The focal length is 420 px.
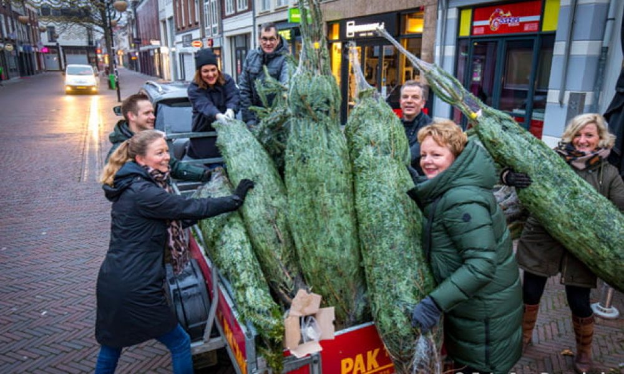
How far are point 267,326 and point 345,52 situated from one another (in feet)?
38.2

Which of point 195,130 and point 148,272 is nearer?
point 148,272

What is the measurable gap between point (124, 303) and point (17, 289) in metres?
3.05

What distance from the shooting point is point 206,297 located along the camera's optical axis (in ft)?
9.29

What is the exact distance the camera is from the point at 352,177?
2.29 meters

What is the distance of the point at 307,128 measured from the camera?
229cm

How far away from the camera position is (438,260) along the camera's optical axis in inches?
79.5

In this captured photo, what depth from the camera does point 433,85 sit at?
258 cm

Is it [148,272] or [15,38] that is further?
[15,38]

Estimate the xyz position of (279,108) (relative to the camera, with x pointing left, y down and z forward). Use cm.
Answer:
(23, -56, 302)

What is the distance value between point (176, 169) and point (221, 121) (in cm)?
53

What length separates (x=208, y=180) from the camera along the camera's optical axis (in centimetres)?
332

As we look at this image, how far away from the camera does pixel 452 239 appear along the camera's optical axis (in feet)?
6.38

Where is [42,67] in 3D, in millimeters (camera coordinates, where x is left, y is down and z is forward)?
(36841, -16435, 57875)

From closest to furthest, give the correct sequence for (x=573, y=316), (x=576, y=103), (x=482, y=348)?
(x=482, y=348)
(x=573, y=316)
(x=576, y=103)

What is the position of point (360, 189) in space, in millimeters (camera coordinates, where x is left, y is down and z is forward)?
(-256, 11, 2207)

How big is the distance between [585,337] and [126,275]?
10.1 ft

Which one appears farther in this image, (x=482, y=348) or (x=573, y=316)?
(x=573, y=316)

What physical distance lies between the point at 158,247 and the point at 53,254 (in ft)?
12.4

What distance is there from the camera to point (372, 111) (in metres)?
2.46

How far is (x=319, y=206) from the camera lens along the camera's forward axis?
2.17m

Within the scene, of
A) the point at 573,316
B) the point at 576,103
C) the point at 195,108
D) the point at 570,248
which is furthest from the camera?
the point at 576,103

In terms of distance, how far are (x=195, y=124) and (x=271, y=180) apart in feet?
6.06
